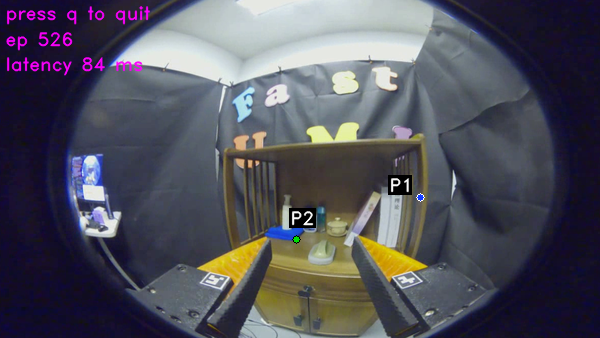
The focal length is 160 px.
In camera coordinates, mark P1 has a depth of 27.5 cm.
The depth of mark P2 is 61.1 cm.
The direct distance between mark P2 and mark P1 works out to 50.6 cm.
